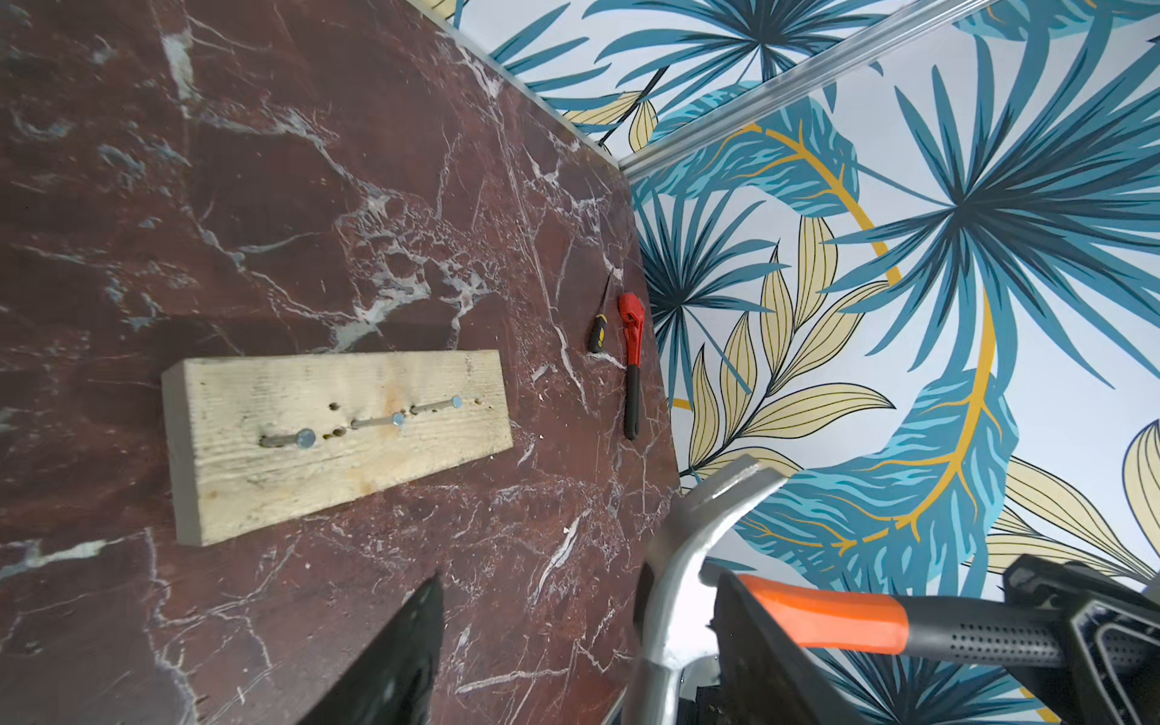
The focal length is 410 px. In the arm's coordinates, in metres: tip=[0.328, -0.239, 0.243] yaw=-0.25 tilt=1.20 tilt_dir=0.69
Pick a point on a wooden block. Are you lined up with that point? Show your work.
Wooden block: at (243, 487)
Where the gripper would land if lowered straight down: (213, 561)
Offset right in the picture ≈ -0.009 m (as if seen from straight overhead; perspective puts the point's pixel right of the landing spot)
Offset up in the picture ≈ 0.032 m
Picture right, in the arm's axes = (cos(yaw), sin(yaw)) = (cos(-0.25), sin(-0.25)) = (0.969, -0.247)
Picture up, in the arm's axes = (-sin(yaw), cos(yaw)) = (0.247, 0.969)
Move = offset right × picture right + offset up × picture up = -0.009 × (0.969, -0.247) + 0.032 × (0.247, 0.969) = (-0.001, 0.033) m
Target = tip + move = (0.328, -0.239) + (-0.001, 0.033) = (0.327, -0.206) m
Distance to move = √((-0.001)² + 0.033²) = 0.033 m
Lined up (within 0.02 m)? 0.033 ≥ 0.02, so no
